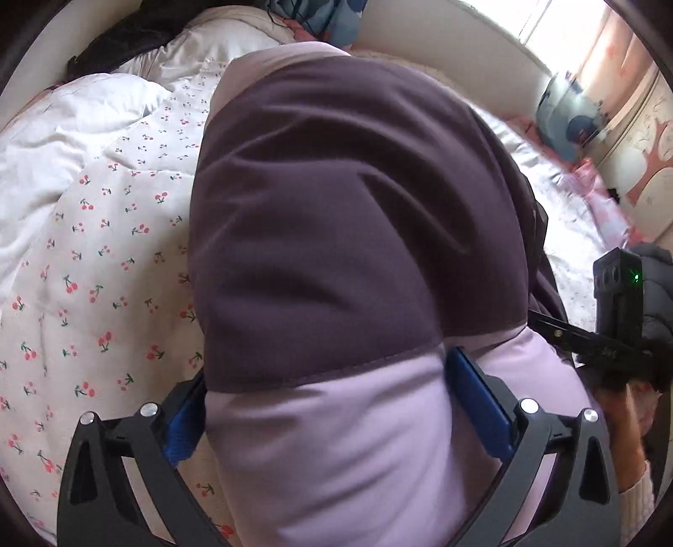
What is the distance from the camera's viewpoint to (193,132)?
0.288 m

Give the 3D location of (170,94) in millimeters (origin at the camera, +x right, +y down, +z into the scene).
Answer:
(-298, -333, 294)

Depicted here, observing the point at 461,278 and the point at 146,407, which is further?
the point at 461,278

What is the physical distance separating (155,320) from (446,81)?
1.061 m

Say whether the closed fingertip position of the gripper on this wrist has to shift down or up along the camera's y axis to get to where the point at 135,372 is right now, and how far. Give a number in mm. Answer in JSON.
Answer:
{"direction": "down", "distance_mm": 29}

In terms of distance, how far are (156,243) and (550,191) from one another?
0.977m

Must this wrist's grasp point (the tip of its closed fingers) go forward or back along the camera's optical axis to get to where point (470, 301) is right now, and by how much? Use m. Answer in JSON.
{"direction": "back", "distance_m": 0.034}

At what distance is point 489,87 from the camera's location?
2.380 ft

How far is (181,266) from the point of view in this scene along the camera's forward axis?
0.632 ft

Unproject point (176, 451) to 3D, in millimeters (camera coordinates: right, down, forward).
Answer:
(-50, 53, 56)

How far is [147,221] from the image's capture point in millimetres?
194

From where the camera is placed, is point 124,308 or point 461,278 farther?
point 124,308

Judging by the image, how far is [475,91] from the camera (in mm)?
758

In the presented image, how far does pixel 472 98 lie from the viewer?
0.758 meters

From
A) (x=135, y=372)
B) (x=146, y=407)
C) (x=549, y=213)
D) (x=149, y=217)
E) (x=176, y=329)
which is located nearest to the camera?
(x=146, y=407)

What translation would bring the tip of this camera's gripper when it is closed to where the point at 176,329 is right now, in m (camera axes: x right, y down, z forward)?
(-0.124, 0.002, 0.037)

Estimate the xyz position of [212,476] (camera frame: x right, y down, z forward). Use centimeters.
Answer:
(-8.3, 12.8, 12.0)

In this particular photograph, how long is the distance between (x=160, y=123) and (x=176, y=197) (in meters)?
0.194

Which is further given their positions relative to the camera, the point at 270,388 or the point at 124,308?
the point at 124,308

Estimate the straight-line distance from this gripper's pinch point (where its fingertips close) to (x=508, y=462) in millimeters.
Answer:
98

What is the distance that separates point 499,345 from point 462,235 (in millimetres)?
60

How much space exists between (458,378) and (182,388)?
0.108m

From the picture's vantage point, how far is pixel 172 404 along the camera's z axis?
6.7cm

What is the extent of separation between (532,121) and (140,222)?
1.479 meters

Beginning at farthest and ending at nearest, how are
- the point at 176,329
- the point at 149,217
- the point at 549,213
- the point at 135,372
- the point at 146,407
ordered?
the point at 549,213, the point at 149,217, the point at 176,329, the point at 135,372, the point at 146,407

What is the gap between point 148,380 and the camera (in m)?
0.135

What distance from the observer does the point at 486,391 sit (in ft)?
0.245
